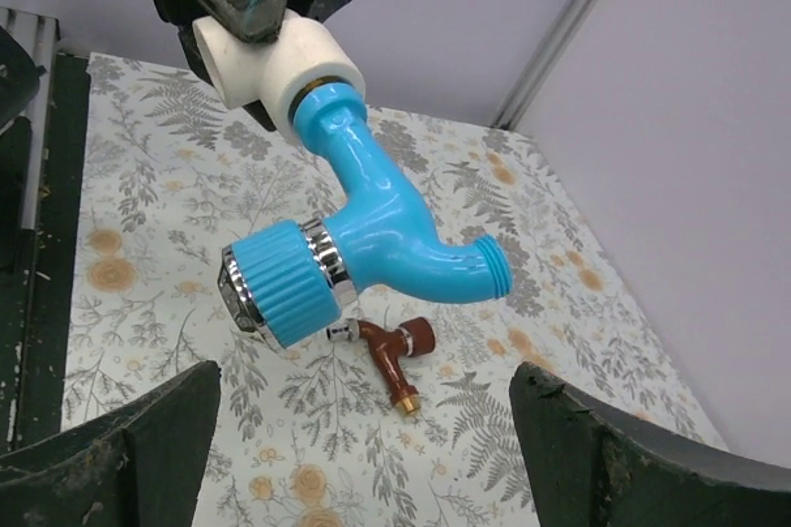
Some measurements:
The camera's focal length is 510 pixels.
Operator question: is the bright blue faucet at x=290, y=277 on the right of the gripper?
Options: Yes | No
No
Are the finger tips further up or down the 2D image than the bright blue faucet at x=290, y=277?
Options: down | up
down
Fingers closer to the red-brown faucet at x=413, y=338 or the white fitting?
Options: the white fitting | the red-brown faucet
the white fitting
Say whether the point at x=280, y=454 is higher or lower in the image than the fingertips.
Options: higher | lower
lower
